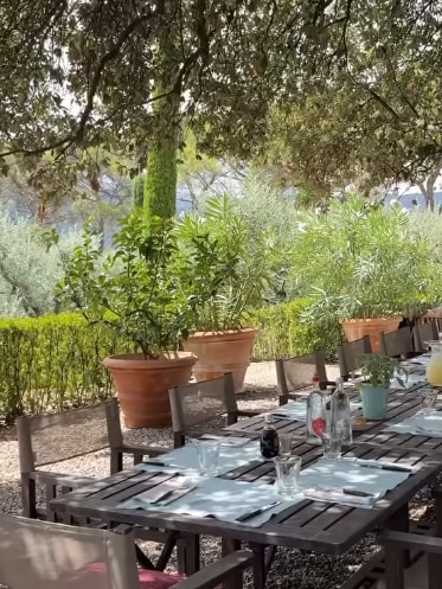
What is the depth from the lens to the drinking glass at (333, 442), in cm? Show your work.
Edges: (331, 429), (333, 459)
True span parallel to the image plane ≈ 10.2 cm
Apparent span = sqrt((333 - 331)^2 + (459 - 429)^2) = 30 px
Focal length ≈ 860 px
Distance from the camera = focal length * true span / apparent span = 860 * 10.2 / 30 = 292.4 cm
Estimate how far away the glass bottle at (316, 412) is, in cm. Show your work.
Edges: (316, 376), (316, 439)
True span parallel to the image plane ≈ 23.9 cm
Apparent span = 439 - 376 = 63 px
Distance from the camera = focal length * true span / apparent span = 860 * 23.9 / 63 = 326.3 cm
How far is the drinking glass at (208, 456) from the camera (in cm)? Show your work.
Edges: (207, 441), (207, 474)
True span parallel to the image plane ≈ 10.7 cm
Apparent span = 474 - 441 = 33 px
Distance from the camera = focal length * true span / apparent span = 860 * 10.7 / 33 = 278.8 cm
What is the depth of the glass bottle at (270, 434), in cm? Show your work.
Edges: (269, 414), (269, 460)
True span parallel to the image plane ≈ 15.4 cm
Apparent span = 460 - 414 = 46 px
Distance from the camera = focal length * true span / apparent span = 860 * 15.4 / 46 = 287.9 cm
